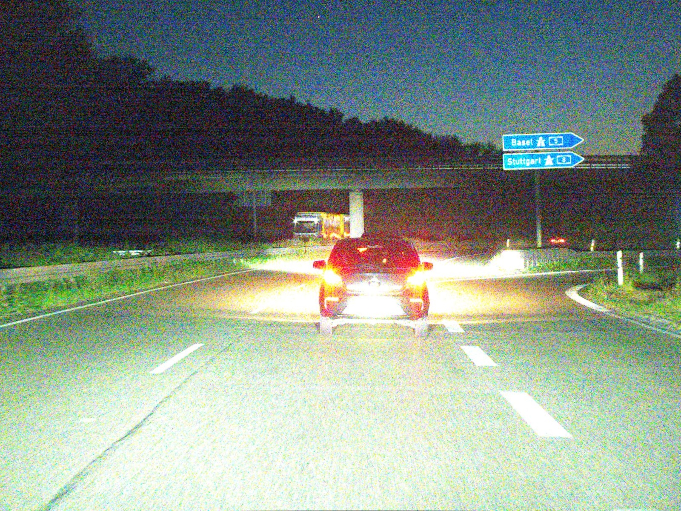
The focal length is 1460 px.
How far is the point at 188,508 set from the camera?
318 inches

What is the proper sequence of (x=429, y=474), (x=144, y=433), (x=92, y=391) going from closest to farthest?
(x=429, y=474), (x=144, y=433), (x=92, y=391)

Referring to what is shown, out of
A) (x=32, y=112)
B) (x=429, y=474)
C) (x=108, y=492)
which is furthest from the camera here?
(x=32, y=112)

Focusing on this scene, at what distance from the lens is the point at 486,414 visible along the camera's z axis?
12.6 meters

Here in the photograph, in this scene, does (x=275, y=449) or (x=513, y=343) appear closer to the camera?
(x=275, y=449)

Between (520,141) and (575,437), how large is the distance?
5737 centimetres

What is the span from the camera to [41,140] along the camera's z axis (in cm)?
7630

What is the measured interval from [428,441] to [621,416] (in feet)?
7.83

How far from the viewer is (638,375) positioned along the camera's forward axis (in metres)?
16.3

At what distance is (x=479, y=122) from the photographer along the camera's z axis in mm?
67855

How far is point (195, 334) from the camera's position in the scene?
2154 centimetres

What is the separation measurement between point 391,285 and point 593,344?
305 cm

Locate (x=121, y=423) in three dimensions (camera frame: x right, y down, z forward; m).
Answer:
(-1.73, 1.32, 11.59)

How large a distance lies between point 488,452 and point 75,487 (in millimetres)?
3109

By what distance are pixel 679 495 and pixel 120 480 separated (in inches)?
133

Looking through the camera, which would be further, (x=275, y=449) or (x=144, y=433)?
(x=144, y=433)

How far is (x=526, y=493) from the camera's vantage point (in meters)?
8.73

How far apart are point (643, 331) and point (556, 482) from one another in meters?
15.1

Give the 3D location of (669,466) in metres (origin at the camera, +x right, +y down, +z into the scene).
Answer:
(2.21, 1.41, 9.80)

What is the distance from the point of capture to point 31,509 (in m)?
8.04

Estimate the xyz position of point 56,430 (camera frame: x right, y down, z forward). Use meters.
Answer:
(-2.16, 1.32, 11.14)

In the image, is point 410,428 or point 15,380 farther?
point 15,380

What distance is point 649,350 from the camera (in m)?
19.8
